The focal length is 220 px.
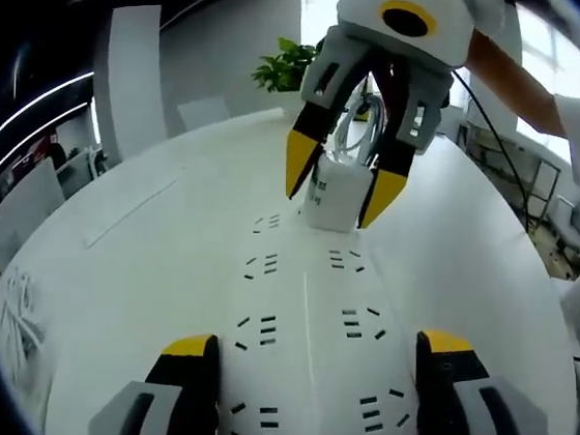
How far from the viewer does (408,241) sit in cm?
18.6

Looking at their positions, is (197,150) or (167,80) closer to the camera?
(197,150)

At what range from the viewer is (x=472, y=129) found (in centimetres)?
136.5

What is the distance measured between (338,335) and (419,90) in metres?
0.16

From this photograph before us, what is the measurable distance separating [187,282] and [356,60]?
0.21m

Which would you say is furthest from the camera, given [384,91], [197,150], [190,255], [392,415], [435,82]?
[197,150]

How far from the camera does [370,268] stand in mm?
133

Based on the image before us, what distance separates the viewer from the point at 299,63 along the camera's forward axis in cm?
68.0

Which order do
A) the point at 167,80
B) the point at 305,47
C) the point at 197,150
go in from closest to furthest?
the point at 197,150 < the point at 305,47 < the point at 167,80

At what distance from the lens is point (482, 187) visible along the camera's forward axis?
0.29 metres

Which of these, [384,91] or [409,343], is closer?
[409,343]

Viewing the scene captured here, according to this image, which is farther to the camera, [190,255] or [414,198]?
[414,198]

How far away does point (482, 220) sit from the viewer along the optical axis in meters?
0.21

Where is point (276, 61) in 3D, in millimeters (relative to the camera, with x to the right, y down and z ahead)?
(-71, -609, 698)

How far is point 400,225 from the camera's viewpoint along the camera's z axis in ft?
0.69

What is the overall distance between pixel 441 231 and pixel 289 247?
168mm

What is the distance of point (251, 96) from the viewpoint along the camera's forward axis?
2.12m

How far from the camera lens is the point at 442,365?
0.05 m

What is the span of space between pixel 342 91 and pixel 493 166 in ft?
7.36

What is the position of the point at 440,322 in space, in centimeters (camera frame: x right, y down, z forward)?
(10.2, 7.1, 11.1)

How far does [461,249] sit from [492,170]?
6.997 ft

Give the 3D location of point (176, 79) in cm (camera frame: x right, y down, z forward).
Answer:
(-145.5, -174.2, 207.2)

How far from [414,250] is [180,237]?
0.24m
